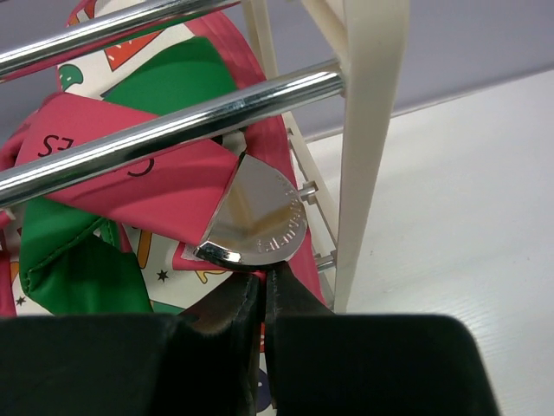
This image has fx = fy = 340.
<question>the camera and the point at <414, 271> less than 0.9 m apart?
a) Yes
b) No</question>
<answer>a)</answer>
<question>I'm trying to figure out how much farther back the point at <478, 176> is than the point at <431, 306>. Any idea?
a) 0.146 m
b) 0.069 m
c) 0.310 m
d) 0.659 m</question>
<answer>b)</answer>
<question>Give me the range from the camera to the point at <288, 279>.
a) 0.184 m
b) 0.103 m
c) 0.331 m</question>
<answer>b)</answer>
<question>What is the depth value of the point at <454, 156>?
a) 0.478 m
b) 0.772 m
c) 2.014 m
d) 1.247 m</question>
<answer>a)</answer>
<question>Tell me if the point at <195, 310> is farther away than the point at <169, 157>.
a) No
b) Yes</question>
<answer>a)</answer>
<question>I want to know how far the point at <288, 279> is from the point at <414, 271>.
a) 0.351 m
b) 0.177 m</question>
<answer>a)</answer>
<question>How far is it from the point at <454, 156> over to the point at <169, 157>?
a) 0.461 m
b) 0.268 m</question>
<answer>a)</answer>
